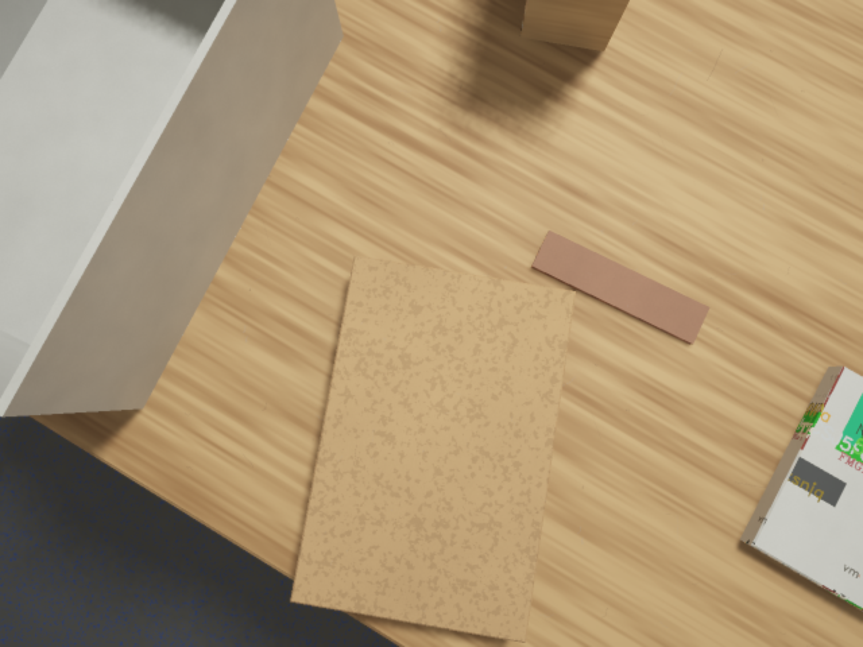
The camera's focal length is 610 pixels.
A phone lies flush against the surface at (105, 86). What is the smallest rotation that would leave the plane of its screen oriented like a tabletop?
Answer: 0°.
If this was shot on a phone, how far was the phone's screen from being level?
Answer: 6°.
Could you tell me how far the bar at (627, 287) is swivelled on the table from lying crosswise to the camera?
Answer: 26°.
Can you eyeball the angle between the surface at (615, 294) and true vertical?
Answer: 90°.
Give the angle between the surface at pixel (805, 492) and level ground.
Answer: 0°.
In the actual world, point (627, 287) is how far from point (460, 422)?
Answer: 4.3in.
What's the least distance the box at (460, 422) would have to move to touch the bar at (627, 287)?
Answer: 0.3in.
